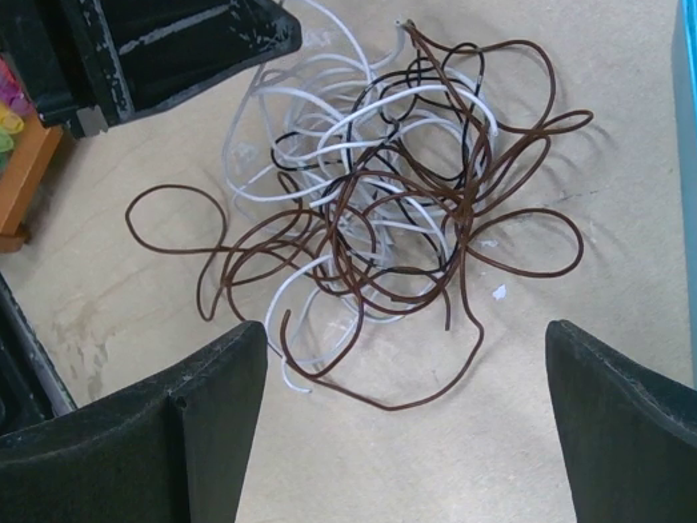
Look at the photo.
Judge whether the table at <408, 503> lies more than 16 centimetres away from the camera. Yes
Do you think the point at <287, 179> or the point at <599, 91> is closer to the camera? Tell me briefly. Going with the point at <599, 91>.
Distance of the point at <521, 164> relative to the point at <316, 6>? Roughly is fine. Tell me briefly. I get 14 centimetres.
